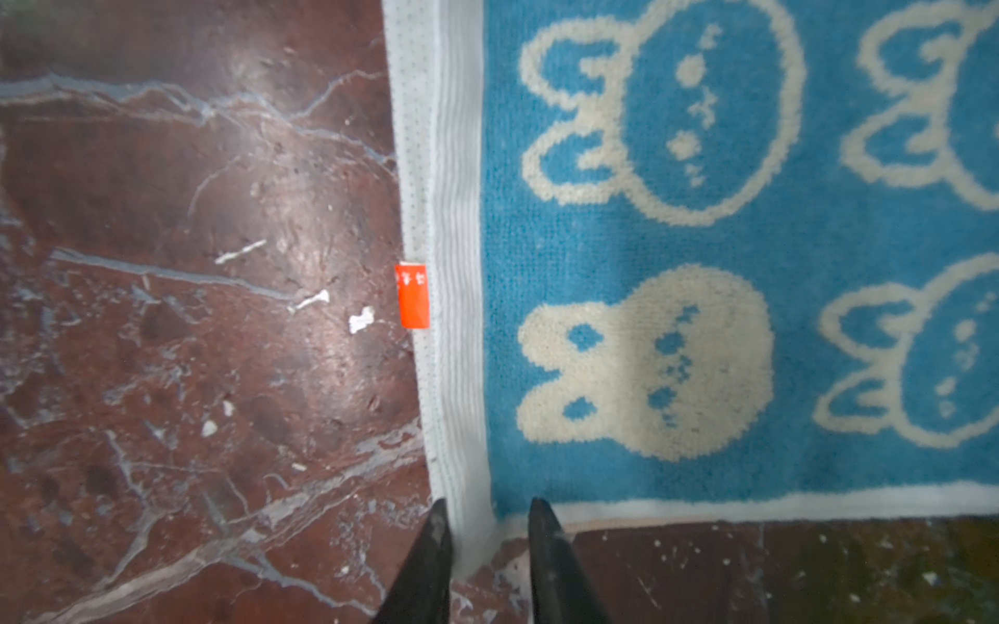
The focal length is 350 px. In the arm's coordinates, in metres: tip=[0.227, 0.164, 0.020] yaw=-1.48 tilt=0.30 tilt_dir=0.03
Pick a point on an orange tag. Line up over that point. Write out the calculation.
Orange tag: at (414, 295)
Spot straight below the gripper: (482, 509)
Gap right in the picture ≈ -0.017 m
Gap up in the picture ≈ 0.055 m
Picture right, in the arm's axes = (cos(yaw), sin(yaw)) = (cos(-1.48), sin(-1.48)) = (0.091, -0.996)
Picture up, in the arm's axes = (-sin(yaw), cos(yaw)) = (0.996, 0.091)
Move = gap right × picture right + gap up × picture up = -0.017 × (0.091, -0.996) + 0.055 × (0.996, 0.091) = (0.053, 0.022) m
New position = tip + move = (0.227, 0.164) + (0.053, 0.022) = (0.280, 0.186) m
Distance to move = √(0.053² + 0.022²) = 0.057 m
Lined up already (within 0.02 m)? 0.057 ≥ 0.02, so no
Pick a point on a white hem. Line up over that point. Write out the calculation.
White hem: at (464, 486)
Spot straight below the gripper: (482, 509)
Gap right in the picture ≈ -0.004 m
Gap up in the picture ≈ 0.007 m
Picture right, in the arm's axes = (cos(yaw), sin(yaw)) = (cos(-1.48), sin(-1.48)) = (0.091, -0.996)
Picture up, in the arm's axes = (-sin(yaw), cos(yaw)) = (0.996, 0.091)
Move = gap right × picture right + gap up × picture up = -0.004 × (0.091, -0.996) + 0.007 × (0.996, 0.091) = (0.007, 0.005) m
New position = tip + move = (0.227, 0.164) + (0.007, 0.005) = (0.234, 0.169) m
Distance to move = √(0.007² + 0.005²) = 0.009 m
Lined up already (within 0.02 m)? 0.009 < 0.02, so yes
